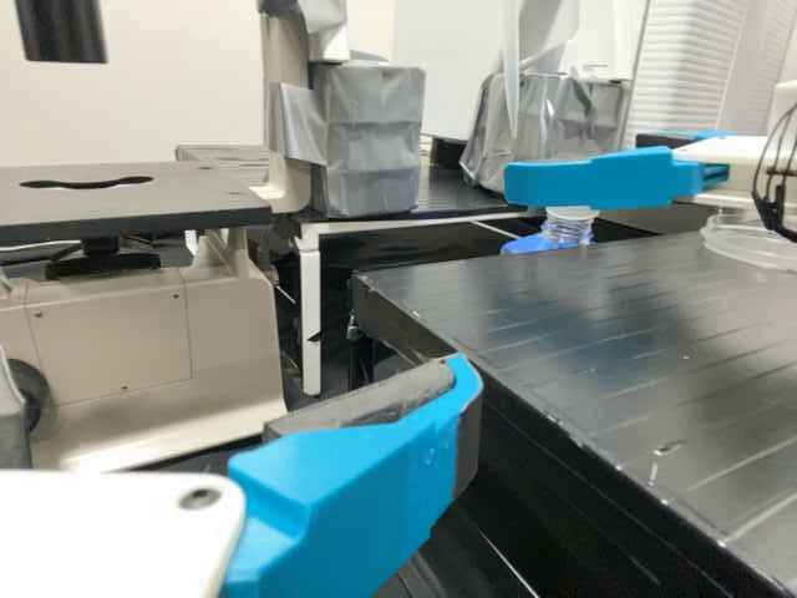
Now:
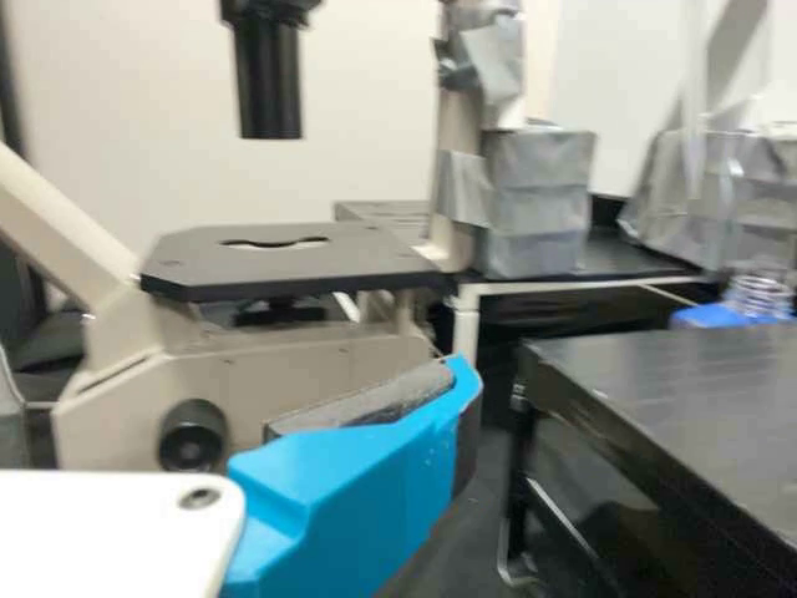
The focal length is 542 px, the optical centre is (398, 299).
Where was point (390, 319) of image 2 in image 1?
[228, 262]
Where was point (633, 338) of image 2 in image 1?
[454, 264]
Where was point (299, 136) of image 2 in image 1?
[101, 61]
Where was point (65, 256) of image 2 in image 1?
out of view
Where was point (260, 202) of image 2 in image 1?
[89, 148]
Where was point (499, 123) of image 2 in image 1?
[325, 54]
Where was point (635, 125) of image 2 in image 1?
[471, 68]
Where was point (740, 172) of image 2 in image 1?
[552, 112]
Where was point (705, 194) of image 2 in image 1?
[524, 133]
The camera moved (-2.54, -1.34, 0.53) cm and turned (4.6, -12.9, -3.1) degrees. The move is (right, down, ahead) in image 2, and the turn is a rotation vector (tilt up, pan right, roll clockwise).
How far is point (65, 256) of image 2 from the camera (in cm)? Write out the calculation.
Match in image 1: out of view, so can't triangulate
Depth by eye ~ 35.8 cm
